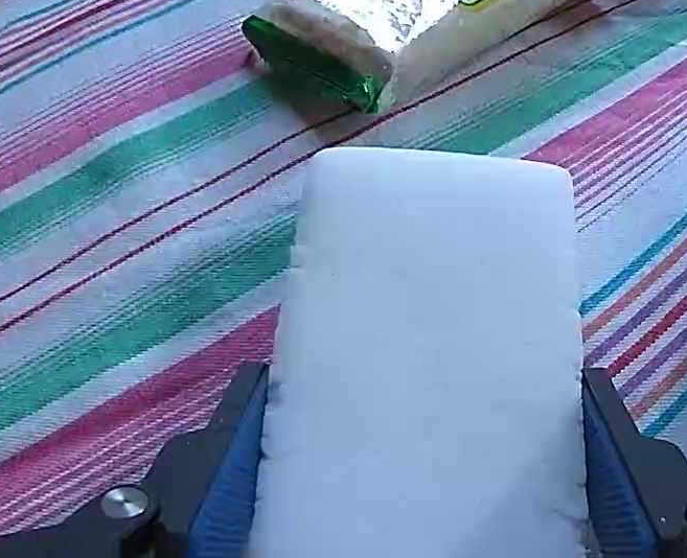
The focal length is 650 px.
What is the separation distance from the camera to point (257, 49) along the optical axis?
17.3 cm

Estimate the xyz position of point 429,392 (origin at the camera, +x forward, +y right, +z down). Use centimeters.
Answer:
(11.1, 1.5, 2.0)

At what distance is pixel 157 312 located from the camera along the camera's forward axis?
14.0 centimetres

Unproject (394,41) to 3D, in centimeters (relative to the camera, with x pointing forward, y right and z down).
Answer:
(15.2, 1.2, -5.9)

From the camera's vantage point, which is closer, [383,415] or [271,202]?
[383,415]

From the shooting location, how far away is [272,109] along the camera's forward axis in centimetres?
16.7

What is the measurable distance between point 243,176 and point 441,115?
5.4 cm

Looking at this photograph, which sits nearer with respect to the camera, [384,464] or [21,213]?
[384,464]

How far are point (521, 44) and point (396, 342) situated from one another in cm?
10.9

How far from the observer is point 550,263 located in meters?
0.123

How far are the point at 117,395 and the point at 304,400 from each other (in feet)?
0.150

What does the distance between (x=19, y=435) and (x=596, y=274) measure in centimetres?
13.5

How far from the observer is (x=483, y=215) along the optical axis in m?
0.129

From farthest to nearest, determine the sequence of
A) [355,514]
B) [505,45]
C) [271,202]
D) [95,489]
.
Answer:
[505,45] → [271,202] → [95,489] → [355,514]

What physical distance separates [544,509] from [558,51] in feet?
0.441

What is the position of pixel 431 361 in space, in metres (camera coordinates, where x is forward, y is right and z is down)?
(0.114, 0.016, 0.015)

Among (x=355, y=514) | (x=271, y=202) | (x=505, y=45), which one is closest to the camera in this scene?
(x=355, y=514)

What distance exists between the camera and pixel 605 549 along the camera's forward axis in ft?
0.292

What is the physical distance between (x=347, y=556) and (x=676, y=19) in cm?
19.1

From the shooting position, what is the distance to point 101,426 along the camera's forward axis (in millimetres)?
127

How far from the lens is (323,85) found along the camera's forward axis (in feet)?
0.534

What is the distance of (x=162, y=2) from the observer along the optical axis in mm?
191

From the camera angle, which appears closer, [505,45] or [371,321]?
[371,321]
